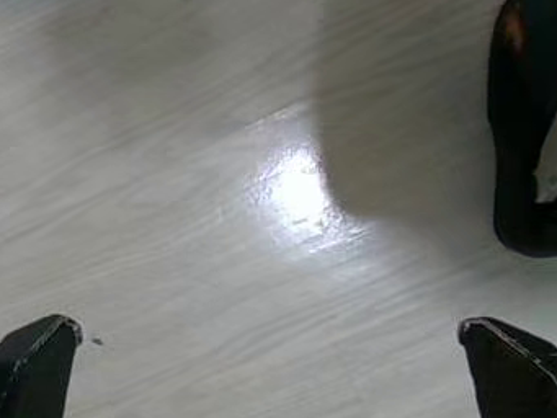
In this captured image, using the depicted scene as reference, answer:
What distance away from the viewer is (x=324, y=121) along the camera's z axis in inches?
20.46

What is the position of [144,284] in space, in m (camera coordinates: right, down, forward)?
(-0.109, 0.061, 0.531)

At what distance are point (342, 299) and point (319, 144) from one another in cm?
12.7

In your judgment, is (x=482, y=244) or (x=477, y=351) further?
(x=482, y=244)

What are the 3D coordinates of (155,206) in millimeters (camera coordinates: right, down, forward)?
(-97, -2, 522)

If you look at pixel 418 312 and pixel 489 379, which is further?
pixel 418 312

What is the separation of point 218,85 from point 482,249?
0.246m

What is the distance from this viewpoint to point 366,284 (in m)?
0.546

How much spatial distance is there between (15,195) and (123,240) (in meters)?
0.095

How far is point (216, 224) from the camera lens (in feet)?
1.717

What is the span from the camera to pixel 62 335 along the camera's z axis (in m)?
0.103

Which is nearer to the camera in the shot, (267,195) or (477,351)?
(477,351)

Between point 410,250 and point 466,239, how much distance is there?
46mm

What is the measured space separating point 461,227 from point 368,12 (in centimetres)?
18.3

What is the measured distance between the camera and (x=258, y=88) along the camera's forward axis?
0.509 metres

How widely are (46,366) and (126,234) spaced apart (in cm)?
44.1

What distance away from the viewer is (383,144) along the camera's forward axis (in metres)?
0.529

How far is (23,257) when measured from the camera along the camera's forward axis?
53.4 cm

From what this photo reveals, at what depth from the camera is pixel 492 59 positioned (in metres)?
0.507

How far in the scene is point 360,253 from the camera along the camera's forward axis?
21.26 inches

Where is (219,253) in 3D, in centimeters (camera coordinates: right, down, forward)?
(-4.8, 3.6, 52.8)
